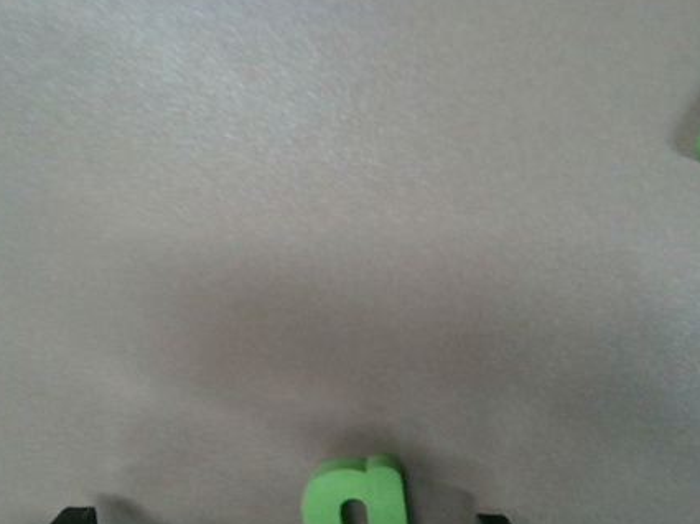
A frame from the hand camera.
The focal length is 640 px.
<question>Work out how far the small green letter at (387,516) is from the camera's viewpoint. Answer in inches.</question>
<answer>Around 5.5 inches.</answer>
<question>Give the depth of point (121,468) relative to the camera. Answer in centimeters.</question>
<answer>Around 14.8 centimeters.</answer>
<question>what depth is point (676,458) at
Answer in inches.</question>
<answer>Around 5.7 inches.</answer>
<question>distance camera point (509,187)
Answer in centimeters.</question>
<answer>Around 14.1 centimeters.</answer>
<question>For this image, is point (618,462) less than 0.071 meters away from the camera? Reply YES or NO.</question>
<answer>NO.</answer>
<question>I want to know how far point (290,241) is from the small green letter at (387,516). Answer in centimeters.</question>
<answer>Around 6.5 centimeters.</answer>
